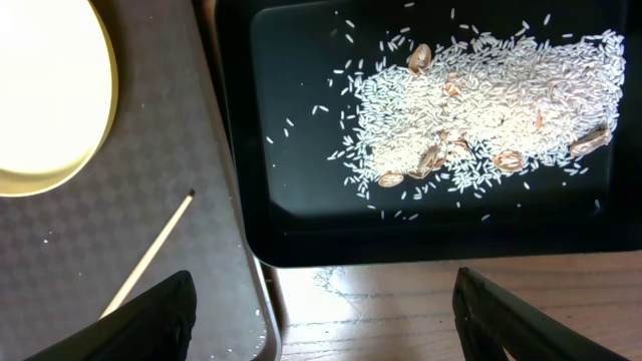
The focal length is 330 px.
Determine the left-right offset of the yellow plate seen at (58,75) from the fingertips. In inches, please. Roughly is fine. 8 inches to the left.
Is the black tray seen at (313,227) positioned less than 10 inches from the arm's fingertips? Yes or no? Yes.
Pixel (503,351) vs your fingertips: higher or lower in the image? Lower.
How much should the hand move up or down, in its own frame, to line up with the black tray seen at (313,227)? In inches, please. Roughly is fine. 3 inches down.
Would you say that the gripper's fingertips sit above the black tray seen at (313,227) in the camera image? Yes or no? No.
